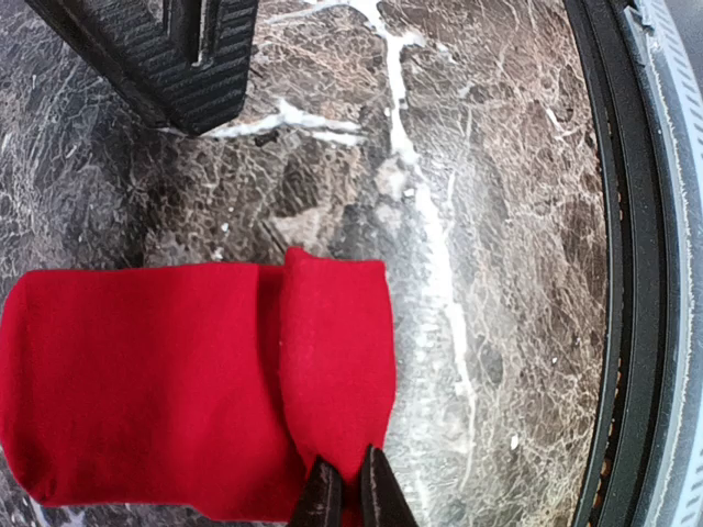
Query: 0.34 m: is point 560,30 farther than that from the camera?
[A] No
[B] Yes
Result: A
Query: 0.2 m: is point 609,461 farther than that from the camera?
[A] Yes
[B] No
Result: B
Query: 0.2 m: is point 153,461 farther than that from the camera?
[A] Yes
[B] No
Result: B
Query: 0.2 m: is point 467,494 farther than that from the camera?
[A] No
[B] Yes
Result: A
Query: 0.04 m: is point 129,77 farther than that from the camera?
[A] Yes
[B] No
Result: A
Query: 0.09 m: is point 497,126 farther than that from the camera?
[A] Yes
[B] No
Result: A
